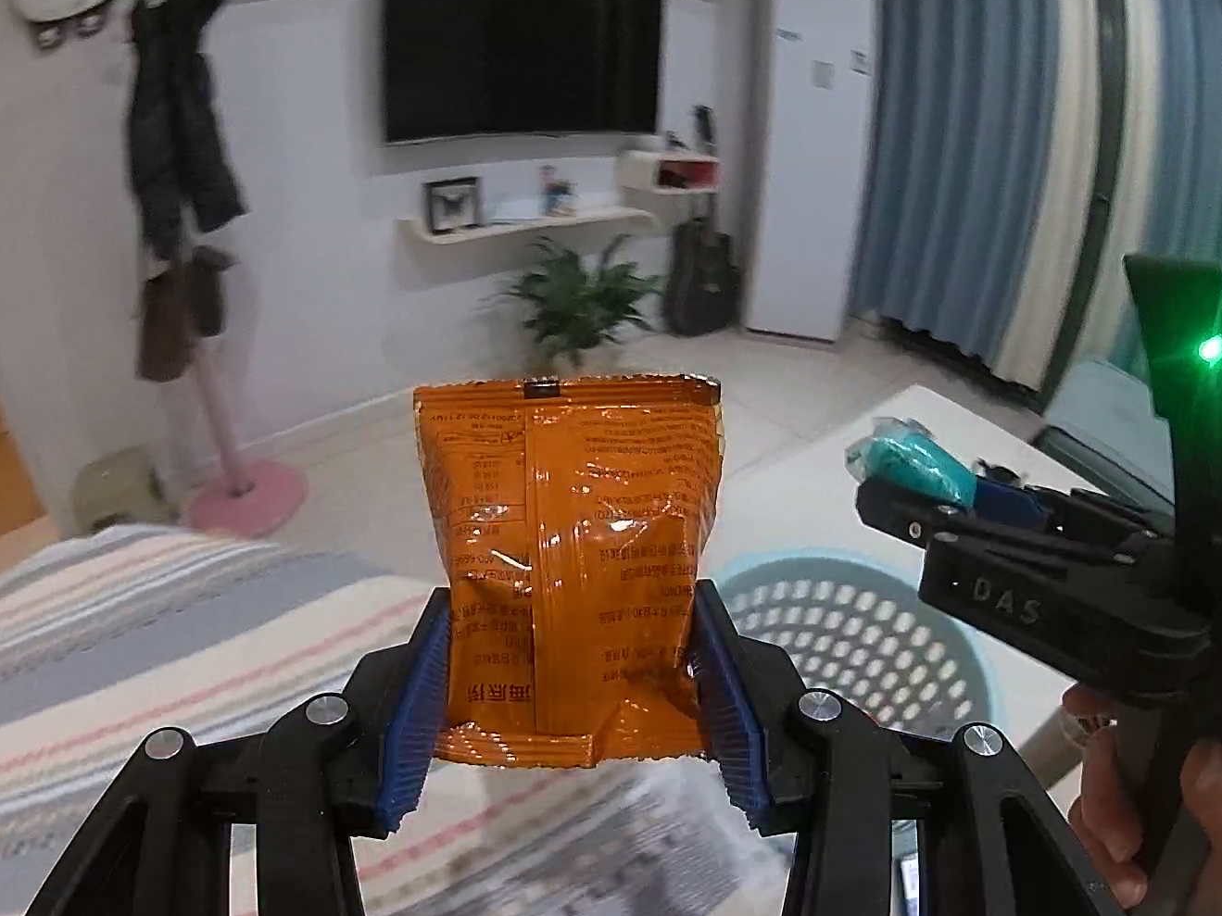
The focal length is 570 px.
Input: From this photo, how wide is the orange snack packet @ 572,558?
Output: The width of the orange snack packet @ 572,558 is 4.9 cm.
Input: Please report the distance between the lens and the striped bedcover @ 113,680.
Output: The camera is separated from the striped bedcover @ 113,680 by 22.4 cm.
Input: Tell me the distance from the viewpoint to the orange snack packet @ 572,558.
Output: The estimated depth of the orange snack packet @ 572,558 from the camera is 10.6 cm.
